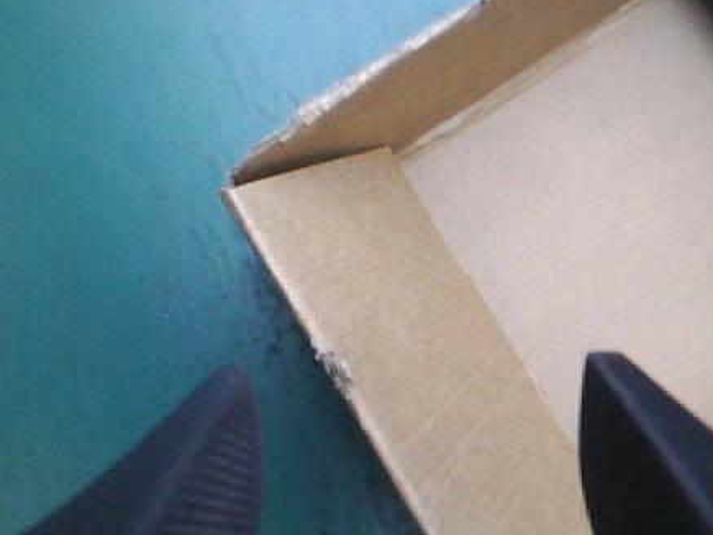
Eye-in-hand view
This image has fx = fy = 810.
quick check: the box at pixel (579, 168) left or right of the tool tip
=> right
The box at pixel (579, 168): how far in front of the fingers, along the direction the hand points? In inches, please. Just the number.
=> 9.9
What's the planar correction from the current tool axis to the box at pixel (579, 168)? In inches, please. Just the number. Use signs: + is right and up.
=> (3.0, -1.7)
